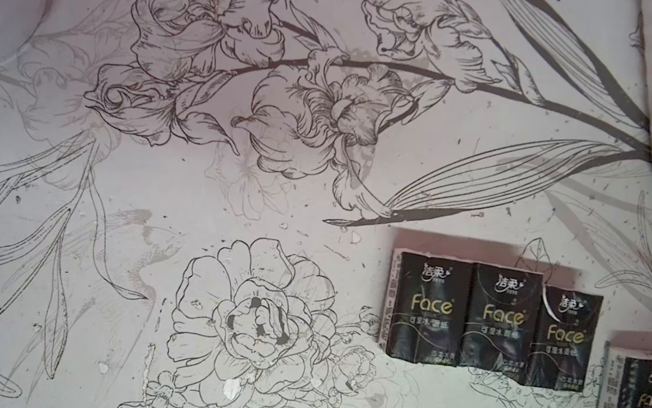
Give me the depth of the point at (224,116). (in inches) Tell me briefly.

From the viewpoint of this photo, the point at (224,116) is 9.2in away.

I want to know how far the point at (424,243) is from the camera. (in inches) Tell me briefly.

Seen from the camera, the point at (424,243) lies at a depth of 10.5in.

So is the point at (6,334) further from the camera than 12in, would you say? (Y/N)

N.

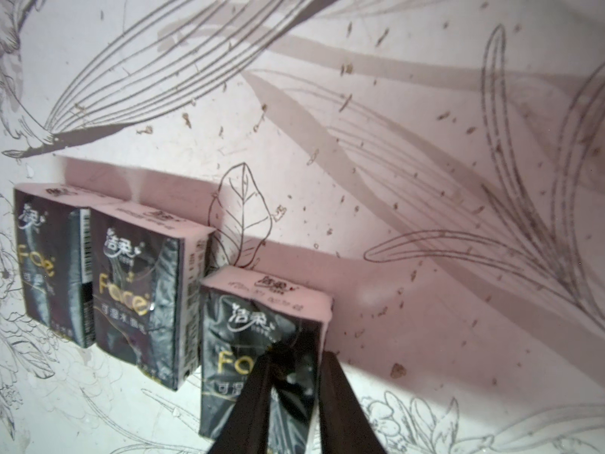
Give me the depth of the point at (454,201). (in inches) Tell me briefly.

From the viewpoint of this photo, the point at (454,201) is 3.2in away.

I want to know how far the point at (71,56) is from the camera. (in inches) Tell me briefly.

Seen from the camera, the point at (71,56) lies at a depth of 4.5in.

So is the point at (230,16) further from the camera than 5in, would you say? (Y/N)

N.

